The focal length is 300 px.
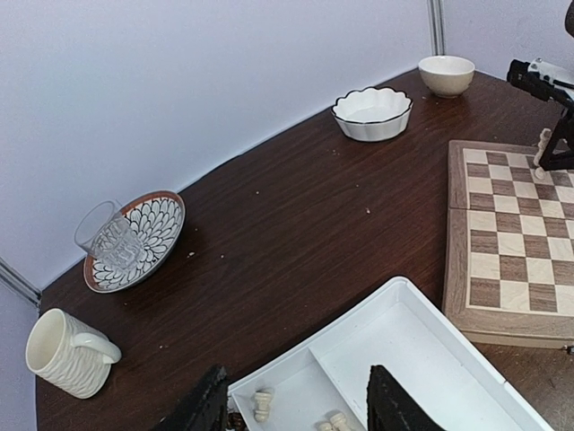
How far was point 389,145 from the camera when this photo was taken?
1.509 feet

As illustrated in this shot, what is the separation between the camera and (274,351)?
0.935 ft

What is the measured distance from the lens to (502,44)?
0.519 meters

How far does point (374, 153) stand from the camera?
17.89 inches

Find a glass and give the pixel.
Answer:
(112, 237)

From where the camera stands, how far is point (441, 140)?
0.435 meters

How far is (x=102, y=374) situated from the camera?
29.4 centimetres

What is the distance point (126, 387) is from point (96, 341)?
0.231ft

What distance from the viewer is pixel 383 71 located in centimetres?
65.3

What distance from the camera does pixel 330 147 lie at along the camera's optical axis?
0.497m

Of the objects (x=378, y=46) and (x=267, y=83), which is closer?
(x=267, y=83)

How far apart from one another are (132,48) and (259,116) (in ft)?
0.914

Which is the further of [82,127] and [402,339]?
[82,127]

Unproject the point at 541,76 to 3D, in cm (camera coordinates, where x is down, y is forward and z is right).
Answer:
(-15.0, 21.0, 25.0)

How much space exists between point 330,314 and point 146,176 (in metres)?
0.428

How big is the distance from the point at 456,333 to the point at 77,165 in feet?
1.969

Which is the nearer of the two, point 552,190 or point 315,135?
point 552,190

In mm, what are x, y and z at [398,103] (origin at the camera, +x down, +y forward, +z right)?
(-218, 494, 187)
